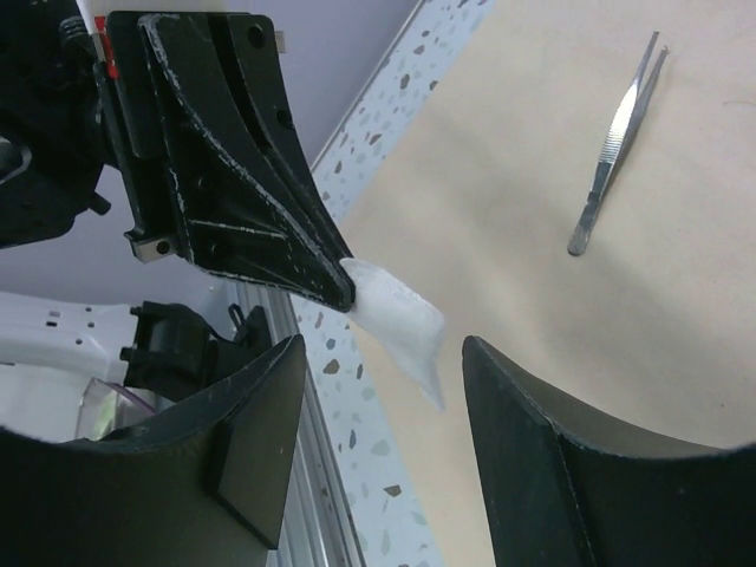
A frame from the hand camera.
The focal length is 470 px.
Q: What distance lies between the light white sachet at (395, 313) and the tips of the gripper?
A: 1.9 cm
